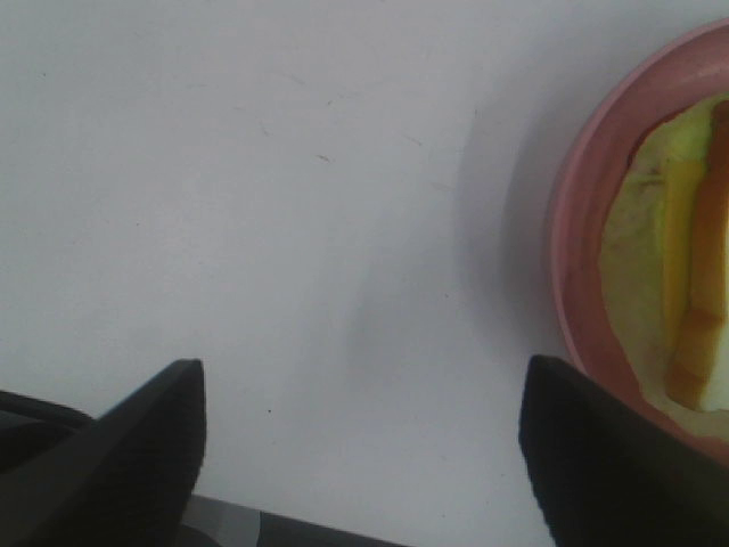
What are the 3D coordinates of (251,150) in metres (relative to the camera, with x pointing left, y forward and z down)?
(0.052, 0.263, -0.046)

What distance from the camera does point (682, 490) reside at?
7.1 cm

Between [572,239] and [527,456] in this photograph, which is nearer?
[527,456]

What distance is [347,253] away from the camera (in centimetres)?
26.6

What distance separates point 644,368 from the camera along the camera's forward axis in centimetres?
25.1

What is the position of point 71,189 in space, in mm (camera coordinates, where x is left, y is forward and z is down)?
(132, 258, -28)

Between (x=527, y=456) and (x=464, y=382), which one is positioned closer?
(x=527, y=456)

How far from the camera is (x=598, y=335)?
10.34 inches

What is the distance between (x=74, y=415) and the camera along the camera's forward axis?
10.18 inches

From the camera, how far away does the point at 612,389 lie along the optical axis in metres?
0.261

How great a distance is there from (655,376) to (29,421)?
0.906 feet

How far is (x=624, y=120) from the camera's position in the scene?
0.846 feet

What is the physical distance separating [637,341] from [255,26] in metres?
0.222

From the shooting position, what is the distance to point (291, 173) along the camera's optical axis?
0.868 feet

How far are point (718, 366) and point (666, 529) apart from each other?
0.597 ft

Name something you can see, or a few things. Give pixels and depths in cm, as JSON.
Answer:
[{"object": "sandwich", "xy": [666, 284], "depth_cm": 23.8}, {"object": "salmon-pink plate", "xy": [581, 227], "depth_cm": 26.2}]

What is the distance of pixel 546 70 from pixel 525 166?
4.7cm

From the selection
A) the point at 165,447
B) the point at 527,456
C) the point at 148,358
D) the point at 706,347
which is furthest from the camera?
the point at 148,358
